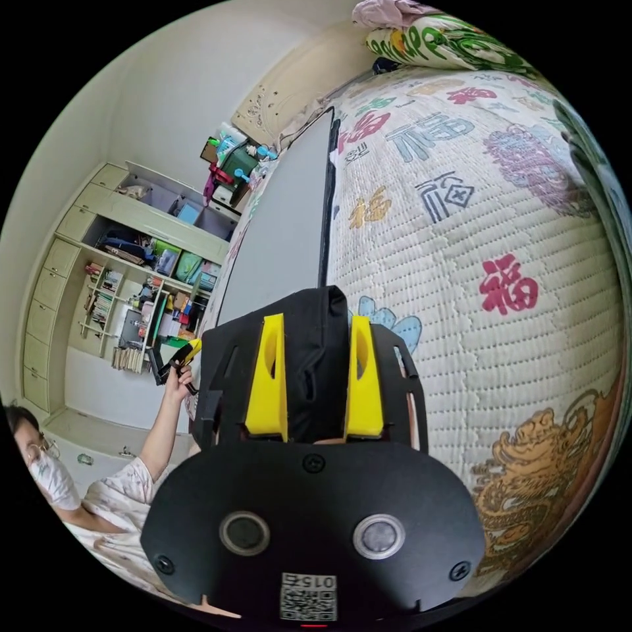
Q1. Tell me which of point (415, 232) and point (160, 245) sits nearer to the lens.
A1. Point (415, 232), I think.

Q2. Identify the one closer to the camera: point (205, 178) or point (360, 217).
A2. The closer one is point (360, 217).

Q3. Which has the larger distance to the camera, point (354, 237) or point (208, 191)?
A3. Point (208, 191), by depth.

Q4. Please report the distance between the lens and point (475, 383).
A4. About 13.1 cm.

Q5. In three-dimensional space, how far apart are point (354, 237) and point (208, 191)?
A5. They're about 292.5 cm apart.

